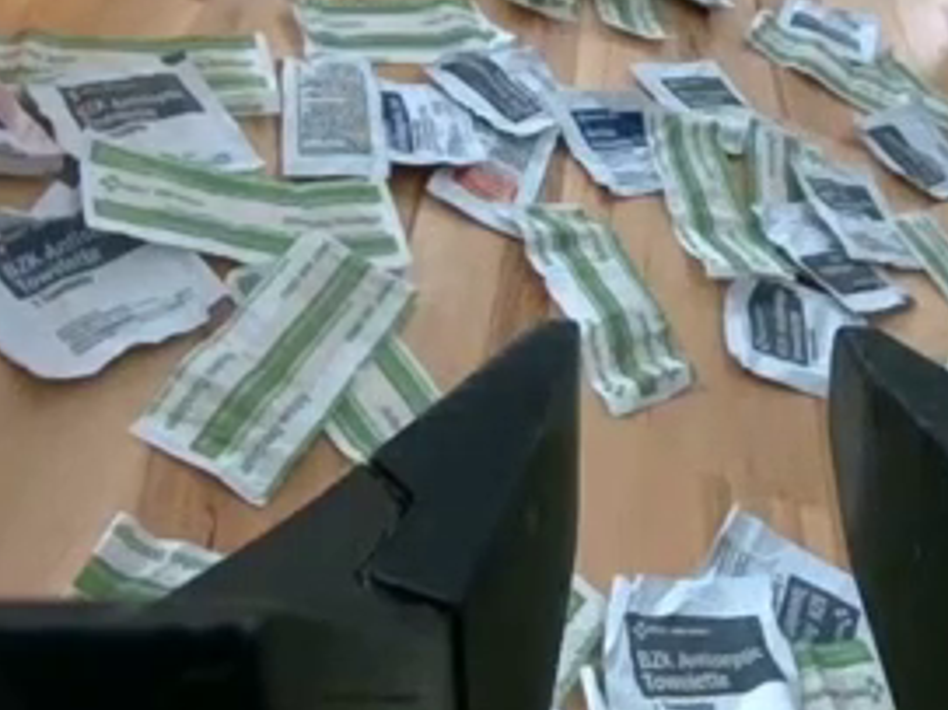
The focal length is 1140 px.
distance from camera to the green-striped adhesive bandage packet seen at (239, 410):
0.27 meters
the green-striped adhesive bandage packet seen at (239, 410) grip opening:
0.03 meters
